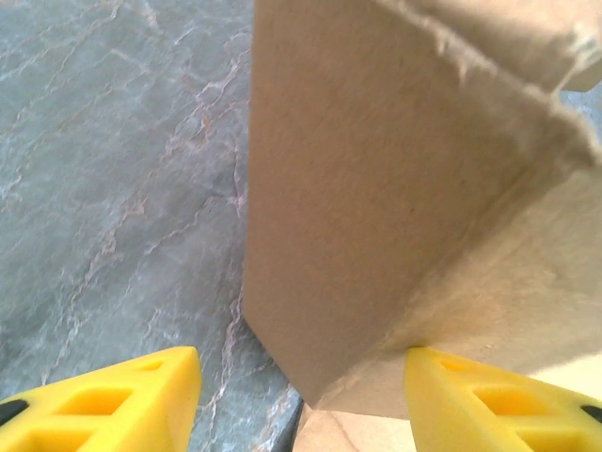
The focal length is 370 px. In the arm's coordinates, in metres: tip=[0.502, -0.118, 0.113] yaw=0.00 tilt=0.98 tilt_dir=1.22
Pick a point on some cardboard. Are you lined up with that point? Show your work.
Cardboard: at (425, 184)
Going straight down, the gripper lands at: (211, 381)
Gap right in the picture ≈ -0.004 m
Gap up in the picture ≈ 0.022 m
Picture right, in the arm's axes = (cos(yaw), sin(yaw)) = (cos(0.00), sin(0.00)) = (1.000, 0.000)
Picture up, in the arm's axes = (-sin(yaw), cos(yaw)) = (0.000, 1.000)
Move = gap right · picture right + gap up · picture up = -0.004 · (1.000, 0.000) + 0.022 · (0.000, 1.000) = (-0.004, 0.022) m
Target = tip + move = (0.502, -0.118) + (-0.004, 0.022) = (0.498, -0.096) m
Distance to move = √((-0.004)² + 0.022²) = 0.022 m
Lined up (within 0.02 m)? 0.022 ≥ 0.02, so no
